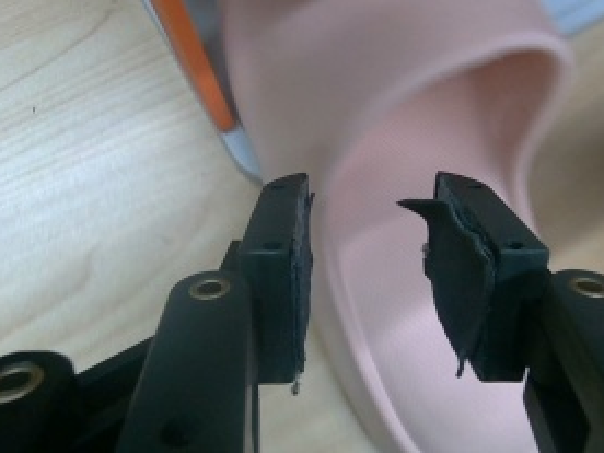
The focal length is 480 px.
Out of the spot at column 279, row 349 and the spot at column 237, row 90, the one further from the camera is the spot at column 237, row 90.
The 3D distance between the spot at column 556, row 303 and the spot at column 279, row 349 comes to 0.05 meters.
The depth of the spot at column 556, row 303 is 0.07 meters.
From the spot at column 237, row 90 to the spot at column 434, row 141 it is 0.09 meters.
